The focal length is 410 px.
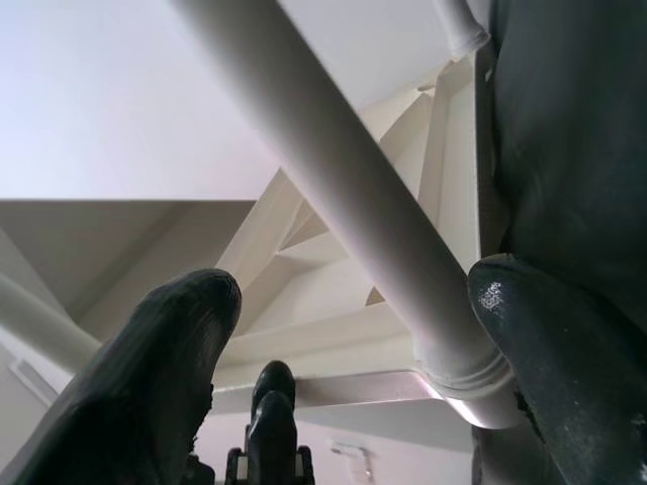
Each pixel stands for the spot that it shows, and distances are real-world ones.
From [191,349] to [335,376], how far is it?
0.147 m

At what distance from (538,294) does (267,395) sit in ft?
0.500

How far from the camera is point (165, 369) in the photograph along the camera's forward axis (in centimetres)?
6.4

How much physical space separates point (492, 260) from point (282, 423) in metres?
0.143

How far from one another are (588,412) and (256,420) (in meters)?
0.162

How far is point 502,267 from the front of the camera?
8.5 centimetres

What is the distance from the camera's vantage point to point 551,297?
0.073 m

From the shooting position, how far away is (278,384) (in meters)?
0.202

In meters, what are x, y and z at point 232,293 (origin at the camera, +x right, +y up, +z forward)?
(-0.022, -0.014, 0.097)

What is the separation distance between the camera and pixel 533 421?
0.268ft

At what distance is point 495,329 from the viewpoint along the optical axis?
3.51 inches

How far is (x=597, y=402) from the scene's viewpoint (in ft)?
0.199

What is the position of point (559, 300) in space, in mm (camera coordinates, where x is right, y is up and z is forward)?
(41, -11, 71)

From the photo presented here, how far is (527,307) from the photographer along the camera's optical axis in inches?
3.07

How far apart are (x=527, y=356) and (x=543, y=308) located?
0.010 meters

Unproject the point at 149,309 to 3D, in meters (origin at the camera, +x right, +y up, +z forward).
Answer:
(-0.031, -0.013, 0.072)

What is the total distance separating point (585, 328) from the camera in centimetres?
6.6

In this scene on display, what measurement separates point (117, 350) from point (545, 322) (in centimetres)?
7.3
